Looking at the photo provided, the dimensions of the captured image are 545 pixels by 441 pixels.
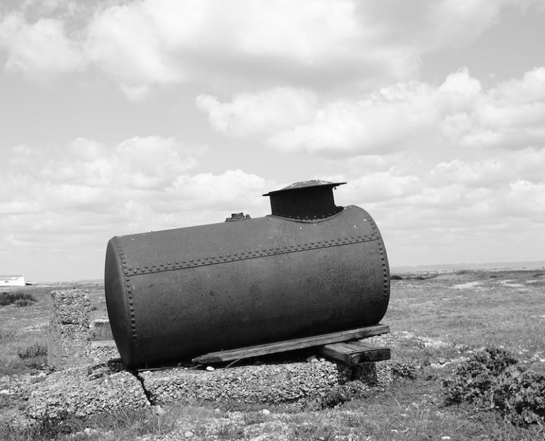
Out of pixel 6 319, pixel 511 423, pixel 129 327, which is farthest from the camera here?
pixel 6 319

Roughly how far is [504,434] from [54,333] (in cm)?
900

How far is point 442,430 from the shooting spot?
241 inches

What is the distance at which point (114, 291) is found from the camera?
7.75 meters

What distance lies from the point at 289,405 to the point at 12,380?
5.50 metres

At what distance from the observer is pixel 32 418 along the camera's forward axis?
22.3 ft

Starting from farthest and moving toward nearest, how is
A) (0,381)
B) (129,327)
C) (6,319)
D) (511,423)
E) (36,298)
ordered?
(36,298) → (6,319) → (0,381) → (129,327) → (511,423)

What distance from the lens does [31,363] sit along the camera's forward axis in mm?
11617

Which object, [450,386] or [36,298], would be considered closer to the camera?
[450,386]

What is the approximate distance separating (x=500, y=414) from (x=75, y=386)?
5321 millimetres

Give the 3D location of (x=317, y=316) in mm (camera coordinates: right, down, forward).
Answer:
(674, 1450, 8258)

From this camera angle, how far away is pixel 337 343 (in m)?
8.36

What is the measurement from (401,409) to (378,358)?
0.95m

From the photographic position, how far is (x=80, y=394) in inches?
275

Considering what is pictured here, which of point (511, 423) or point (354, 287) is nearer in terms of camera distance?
point (511, 423)

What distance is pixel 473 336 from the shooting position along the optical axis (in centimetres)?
1260

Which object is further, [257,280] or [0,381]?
[0,381]

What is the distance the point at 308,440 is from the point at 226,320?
2670mm

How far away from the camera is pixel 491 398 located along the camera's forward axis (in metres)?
6.64

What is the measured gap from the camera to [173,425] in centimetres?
605

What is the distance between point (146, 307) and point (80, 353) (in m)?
4.62

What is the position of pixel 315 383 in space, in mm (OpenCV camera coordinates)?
(609, 2297, 7695)

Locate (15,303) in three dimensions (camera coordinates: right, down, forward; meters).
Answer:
(-13.50, 4.35, 28.62)
